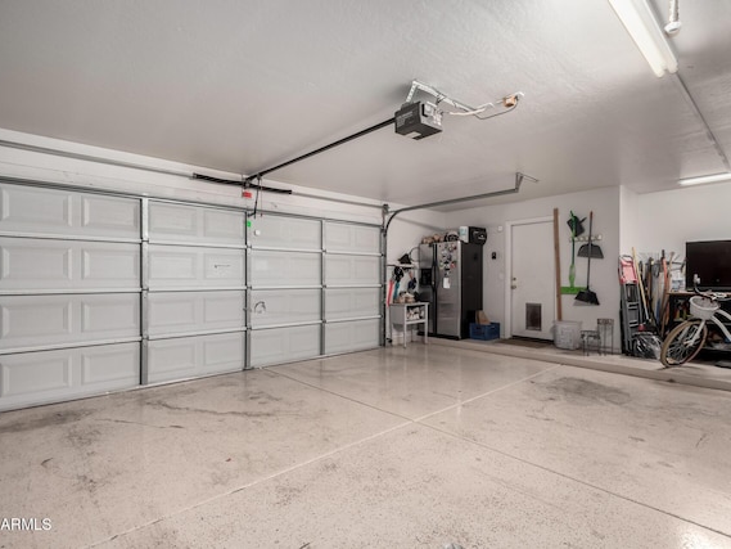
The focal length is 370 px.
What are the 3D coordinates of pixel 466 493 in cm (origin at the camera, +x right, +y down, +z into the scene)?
(59, 126, 214)

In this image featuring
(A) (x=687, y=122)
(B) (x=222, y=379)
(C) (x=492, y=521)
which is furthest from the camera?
(B) (x=222, y=379)

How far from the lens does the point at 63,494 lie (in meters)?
2.19

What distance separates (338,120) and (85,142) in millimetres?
2744

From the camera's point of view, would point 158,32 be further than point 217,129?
No

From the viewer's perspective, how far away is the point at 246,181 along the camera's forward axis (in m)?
5.04

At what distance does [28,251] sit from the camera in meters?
3.66

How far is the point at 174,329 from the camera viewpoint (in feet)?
14.8

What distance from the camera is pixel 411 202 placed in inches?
271

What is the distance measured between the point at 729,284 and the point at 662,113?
3.62 m

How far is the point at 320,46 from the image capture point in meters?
2.26

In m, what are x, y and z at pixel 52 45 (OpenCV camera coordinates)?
(-1.89, -1.38, 2.27)

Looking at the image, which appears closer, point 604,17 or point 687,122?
point 604,17

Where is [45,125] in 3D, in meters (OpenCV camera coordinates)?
(-2.96, -1.38, 3.49)

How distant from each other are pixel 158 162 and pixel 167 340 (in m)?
2.11

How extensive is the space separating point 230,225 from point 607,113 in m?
4.33

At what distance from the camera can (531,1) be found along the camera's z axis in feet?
6.07

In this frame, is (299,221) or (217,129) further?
(299,221)

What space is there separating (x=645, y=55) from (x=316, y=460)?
10.6 feet

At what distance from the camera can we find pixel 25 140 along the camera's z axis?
366cm

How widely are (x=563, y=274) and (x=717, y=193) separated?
2.36 metres

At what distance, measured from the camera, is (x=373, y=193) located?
6170mm

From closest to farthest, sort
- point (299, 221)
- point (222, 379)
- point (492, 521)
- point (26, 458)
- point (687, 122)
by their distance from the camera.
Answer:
point (492, 521), point (26, 458), point (687, 122), point (222, 379), point (299, 221)
